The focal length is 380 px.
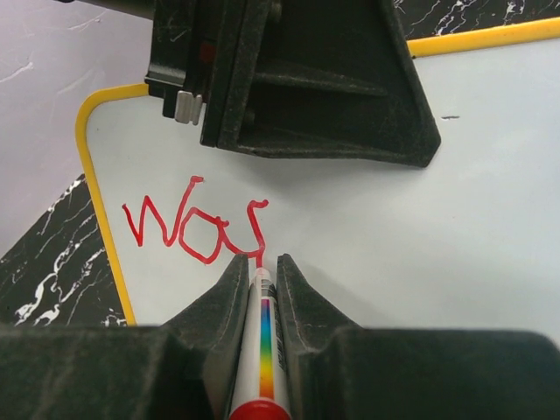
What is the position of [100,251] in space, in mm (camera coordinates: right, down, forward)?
(-225, 52, 465)

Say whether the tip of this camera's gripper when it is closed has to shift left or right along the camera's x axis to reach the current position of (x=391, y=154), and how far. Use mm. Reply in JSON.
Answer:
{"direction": "right", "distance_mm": 46}

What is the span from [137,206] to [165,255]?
2.9 centimetres

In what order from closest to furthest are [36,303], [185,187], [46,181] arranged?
[185,187] → [36,303] → [46,181]

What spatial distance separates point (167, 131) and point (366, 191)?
0.307 feet

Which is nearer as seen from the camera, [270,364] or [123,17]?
[270,364]

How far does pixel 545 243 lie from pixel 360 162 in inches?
2.85

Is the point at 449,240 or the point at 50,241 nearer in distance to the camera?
the point at 449,240

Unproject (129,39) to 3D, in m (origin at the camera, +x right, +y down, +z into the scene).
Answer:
(-0.241, -0.273, 0.601)

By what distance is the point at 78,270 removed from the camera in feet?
1.50

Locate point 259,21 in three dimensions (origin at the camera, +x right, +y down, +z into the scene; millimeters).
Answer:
(-5, -45, 91)

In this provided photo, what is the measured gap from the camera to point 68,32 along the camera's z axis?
0.53 meters

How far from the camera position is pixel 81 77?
22.26 inches

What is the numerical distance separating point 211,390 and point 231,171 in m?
0.13

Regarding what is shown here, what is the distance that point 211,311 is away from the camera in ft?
0.29

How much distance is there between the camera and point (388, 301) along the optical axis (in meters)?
0.16

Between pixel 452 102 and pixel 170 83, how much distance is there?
0.10 meters

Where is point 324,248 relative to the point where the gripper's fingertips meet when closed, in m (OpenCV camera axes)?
(0.026, -0.004, 0.019)

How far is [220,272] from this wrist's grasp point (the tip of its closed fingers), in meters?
0.05

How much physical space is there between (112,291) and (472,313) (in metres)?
0.39

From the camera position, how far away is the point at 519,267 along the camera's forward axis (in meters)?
0.14

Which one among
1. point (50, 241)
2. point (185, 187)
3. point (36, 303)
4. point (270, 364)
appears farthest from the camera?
point (50, 241)

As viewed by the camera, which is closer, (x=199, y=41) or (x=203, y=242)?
(x=199, y=41)

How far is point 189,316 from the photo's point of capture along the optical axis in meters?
0.09

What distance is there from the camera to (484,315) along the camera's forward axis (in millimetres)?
150

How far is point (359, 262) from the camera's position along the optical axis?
0.16m

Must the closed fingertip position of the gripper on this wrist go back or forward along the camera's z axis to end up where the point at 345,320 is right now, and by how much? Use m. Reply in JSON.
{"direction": "back", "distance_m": 0.062}
